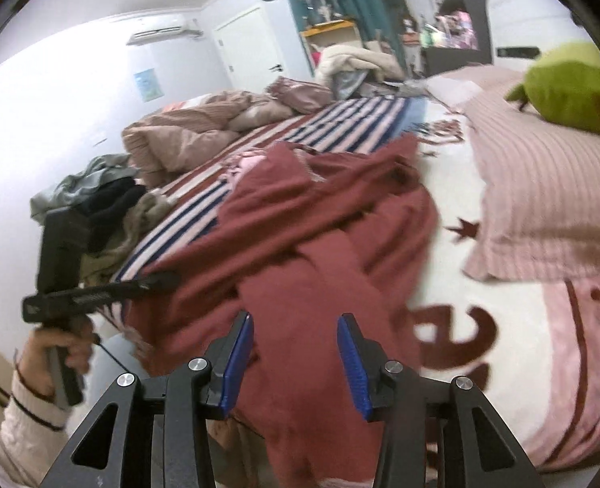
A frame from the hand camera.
### Which object, the surface at <299, 285> or the surface at <305, 159>, has more distance to the camera?
the surface at <305, 159>

### I'd like to know the distance between the surface at <393, 164> and the surface at <425, 174>. Answer in centimetres.
9.1 cm

### Estimate depth: the surface at <290, 170>. Answer in centimetres.
36.6 cm

### Looking at this photo, would you say the surface at <202, 274> is nearer to the camera than the surface at <393, 164>? Write 1 for yes and 0 for no.
1

### What's the distance to the surface at <425, 174> from the camera position (centimetres)?
33.2 cm

### Guess how far the surface at <184, 92> is from the lens. Answer in centimetres.
243.0 cm

